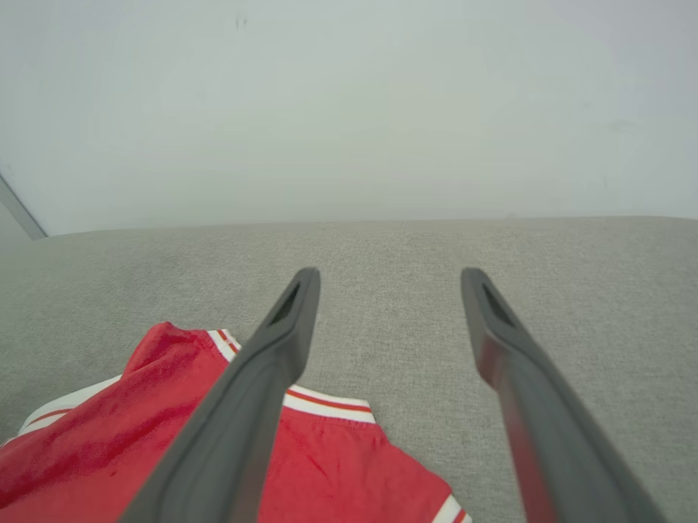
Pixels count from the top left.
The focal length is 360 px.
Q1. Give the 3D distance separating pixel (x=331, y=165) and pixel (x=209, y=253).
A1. 25.8 centimetres

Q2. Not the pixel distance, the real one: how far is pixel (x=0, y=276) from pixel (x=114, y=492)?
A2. 47.2 centimetres

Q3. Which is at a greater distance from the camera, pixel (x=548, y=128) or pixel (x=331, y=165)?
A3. pixel (x=331, y=165)

